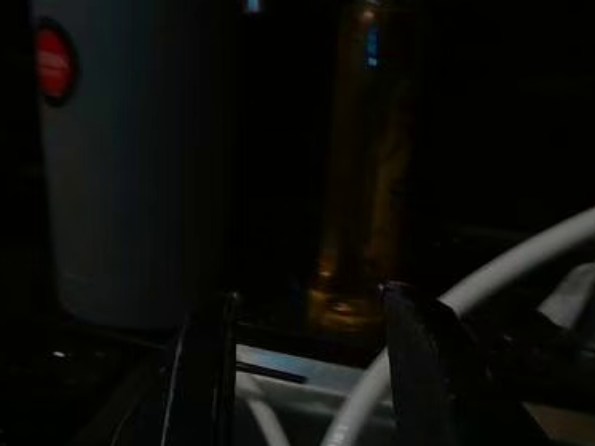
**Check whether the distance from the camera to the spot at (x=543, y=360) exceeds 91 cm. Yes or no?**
no

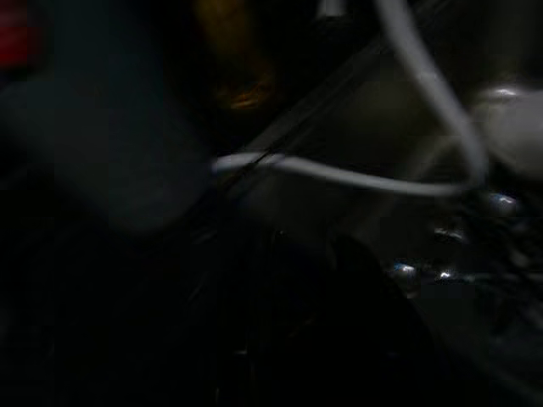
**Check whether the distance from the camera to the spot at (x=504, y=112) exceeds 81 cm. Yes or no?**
no

